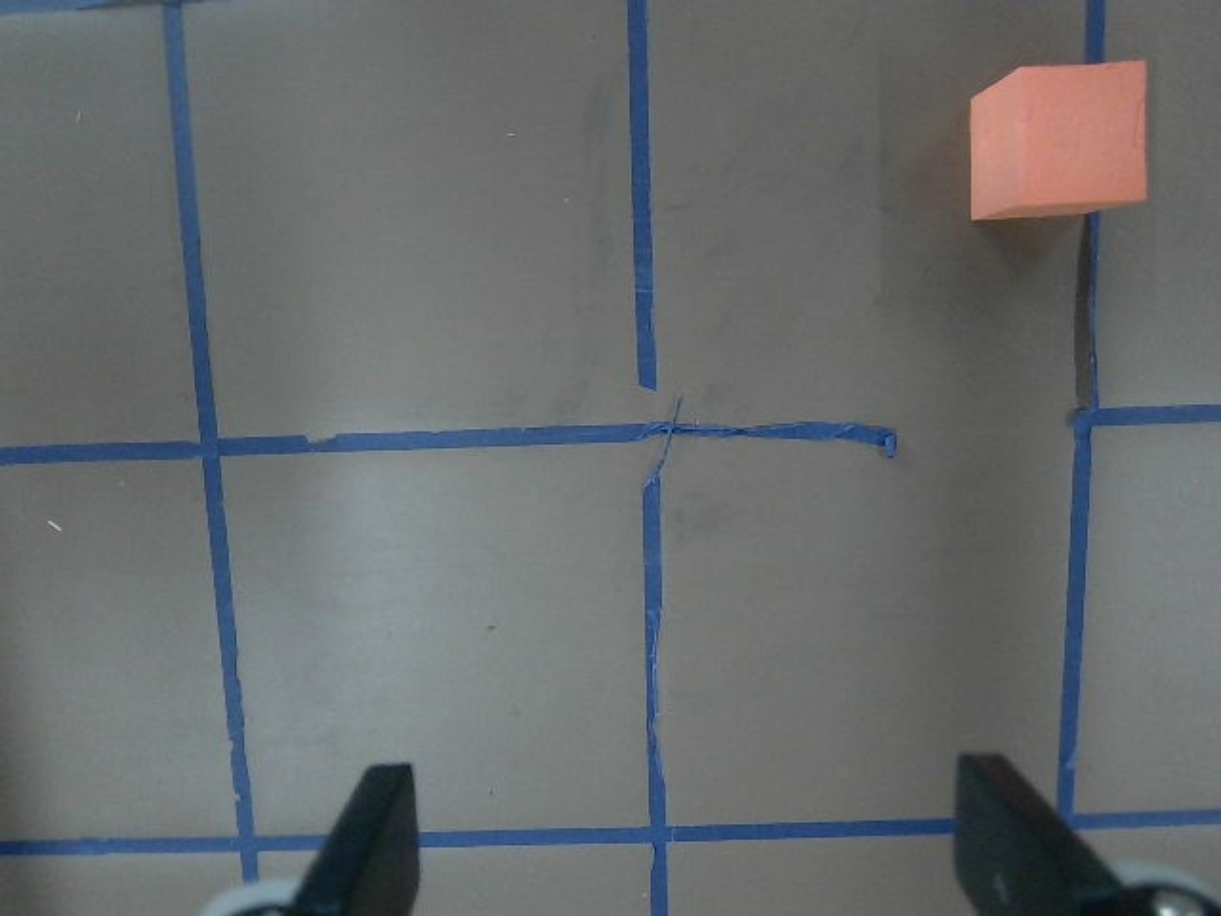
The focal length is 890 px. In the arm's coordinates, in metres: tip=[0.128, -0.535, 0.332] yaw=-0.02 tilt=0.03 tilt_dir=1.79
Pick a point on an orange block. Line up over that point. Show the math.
Orange block: pixel (1057, 132)
Where the gripper would land: (645, 518)
Offset right in the picture ~ 0.191 m
Offset up in the picture ~ 0.183 m
Picture right, in the arm's axes = (cos(yaw), sin(yaw)) = (cos(-0.02), sin(-0.02)) = (1.000, -0.020)
Picture up, in the arm's axes = (-sin(yaw), cos(yaw)) = (0.020, 1.000)
Move = offset right * picture right + offset up * picture up = 0.191 * (1.000, -0.020) + 0.183 * (0.020, 1.000) = (0.195, 0.179) m
Goal = tip + move = (0.128, -0.535) + (0.195, 0.179) = (0.323, -0.356) m
Length of the move = sqrt(0.195**2 + 0.179**2) = 0.265 m
Lined up to begin with (within 0.02 m)? 0.265 >= 0.02, so no
